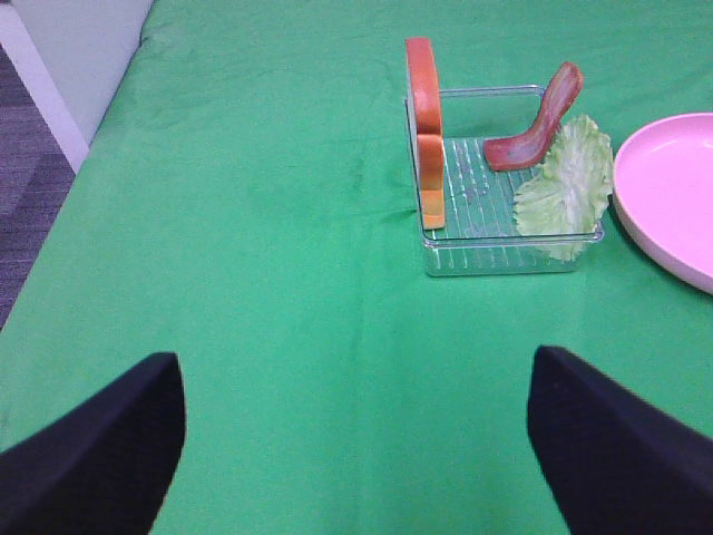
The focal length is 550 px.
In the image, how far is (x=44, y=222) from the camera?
1451mm

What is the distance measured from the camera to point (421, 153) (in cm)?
40.7

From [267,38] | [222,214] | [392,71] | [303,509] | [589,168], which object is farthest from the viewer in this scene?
[267,38]

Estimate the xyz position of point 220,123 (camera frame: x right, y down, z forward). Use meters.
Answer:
(-0.142, -0.127, 0.583)

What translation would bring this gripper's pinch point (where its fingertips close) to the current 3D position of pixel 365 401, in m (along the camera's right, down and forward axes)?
(0.008, 0.077, 0.256)

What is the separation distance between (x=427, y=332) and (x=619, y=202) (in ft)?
0.64

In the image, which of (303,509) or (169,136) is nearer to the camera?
(303,509)

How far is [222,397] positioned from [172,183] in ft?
0.76

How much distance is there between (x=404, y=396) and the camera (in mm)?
378

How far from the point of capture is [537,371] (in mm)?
116

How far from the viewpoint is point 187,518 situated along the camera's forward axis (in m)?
0.33

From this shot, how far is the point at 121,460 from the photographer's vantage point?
91 millimetres

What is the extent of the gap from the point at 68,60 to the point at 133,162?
0.373 feet

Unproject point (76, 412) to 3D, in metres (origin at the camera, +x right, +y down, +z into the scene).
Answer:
(-0.045, 0.028, 0.091)

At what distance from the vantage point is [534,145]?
0.52 metres

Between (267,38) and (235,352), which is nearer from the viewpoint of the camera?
(235,352)

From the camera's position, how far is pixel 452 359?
15.56 inches

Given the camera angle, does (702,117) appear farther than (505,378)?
Yes

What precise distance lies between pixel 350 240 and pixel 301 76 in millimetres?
256

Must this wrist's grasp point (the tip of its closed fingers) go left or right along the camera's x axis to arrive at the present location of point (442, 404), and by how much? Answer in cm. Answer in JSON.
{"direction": "right", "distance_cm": 6.0}

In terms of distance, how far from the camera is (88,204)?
20.15 inches

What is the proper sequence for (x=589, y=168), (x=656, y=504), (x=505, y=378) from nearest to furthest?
(x=656, y=504)
(x=505, y=378)
(x=589, y=168)

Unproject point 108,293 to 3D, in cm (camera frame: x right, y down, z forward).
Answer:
(-19.7, 4.0, 44.4)

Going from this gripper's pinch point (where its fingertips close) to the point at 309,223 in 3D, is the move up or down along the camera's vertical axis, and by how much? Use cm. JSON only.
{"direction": "up", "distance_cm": 4.9}

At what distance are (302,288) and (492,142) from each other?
0.24 meters

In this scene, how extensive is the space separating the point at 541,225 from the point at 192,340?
0.974ft

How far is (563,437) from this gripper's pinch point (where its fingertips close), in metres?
0.04
